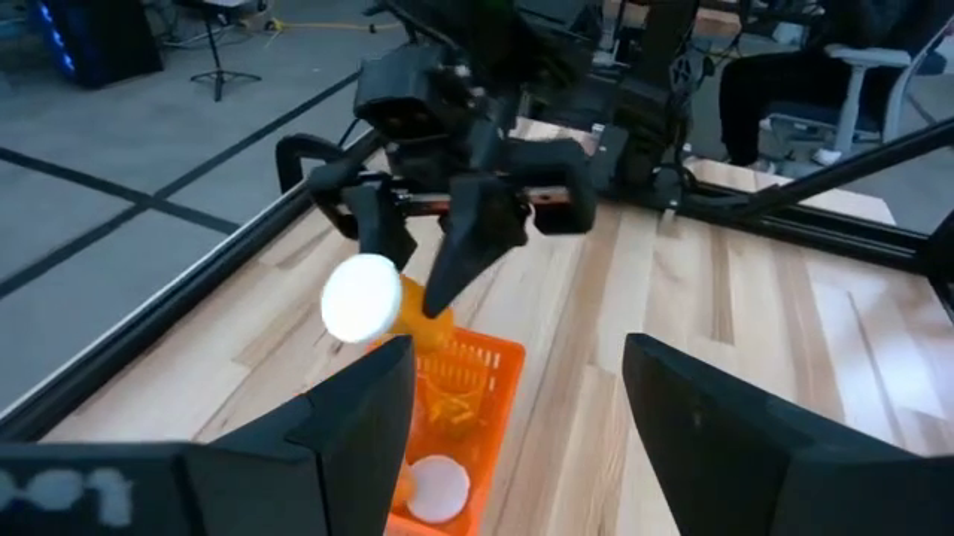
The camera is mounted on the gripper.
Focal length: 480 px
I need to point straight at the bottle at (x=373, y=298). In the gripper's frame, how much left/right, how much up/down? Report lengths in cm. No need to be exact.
You'd move 6 centimetres left and 4 centimetres down.

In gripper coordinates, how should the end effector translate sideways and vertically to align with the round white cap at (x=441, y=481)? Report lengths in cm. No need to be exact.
Shift 4 centimetres left and 19 centimetres down.

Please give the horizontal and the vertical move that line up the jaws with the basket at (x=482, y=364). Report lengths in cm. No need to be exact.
Left 1 centimetre, then down 14 centimetres.

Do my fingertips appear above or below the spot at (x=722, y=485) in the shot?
The fingertips appear above the spot at (x=722, y=485) in the shot.

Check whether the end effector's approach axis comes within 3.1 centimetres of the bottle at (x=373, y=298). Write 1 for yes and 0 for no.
0

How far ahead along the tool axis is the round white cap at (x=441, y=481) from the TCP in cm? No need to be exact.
17 centimetres.

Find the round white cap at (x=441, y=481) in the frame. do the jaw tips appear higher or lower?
The jaw tips are higher in the frame.

